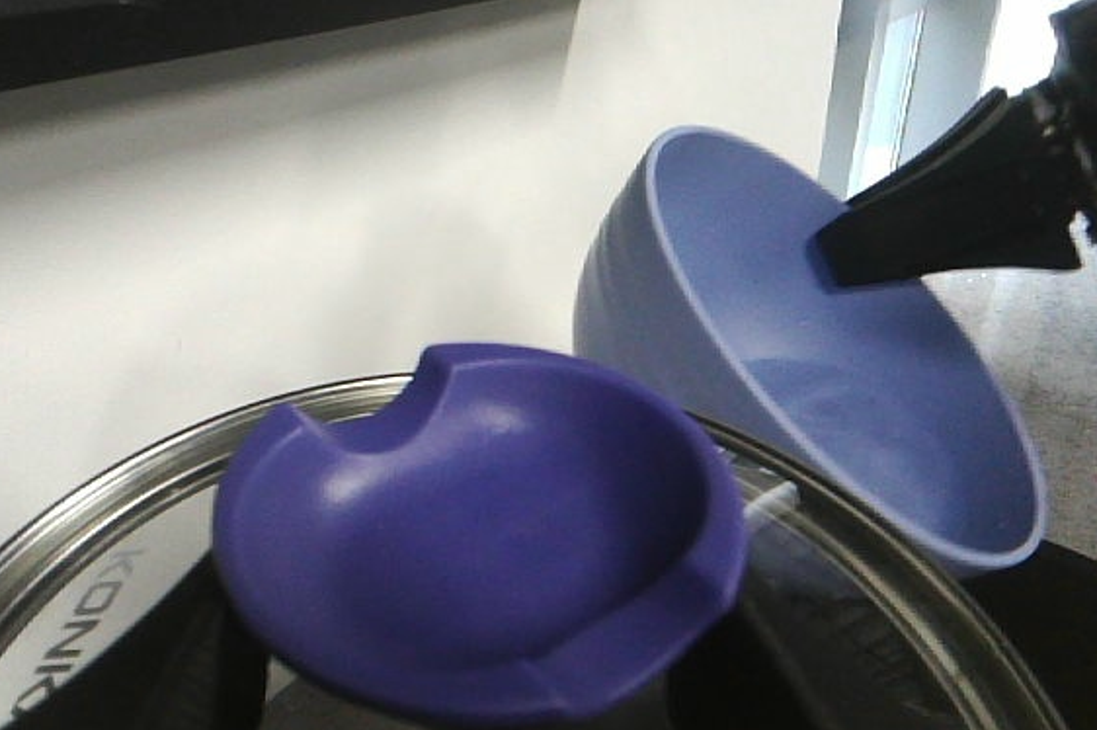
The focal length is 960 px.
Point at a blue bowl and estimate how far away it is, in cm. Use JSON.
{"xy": [701, 332], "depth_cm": 22.4}
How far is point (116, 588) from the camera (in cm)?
9.4
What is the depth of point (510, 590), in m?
0.111
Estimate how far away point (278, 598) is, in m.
0.101
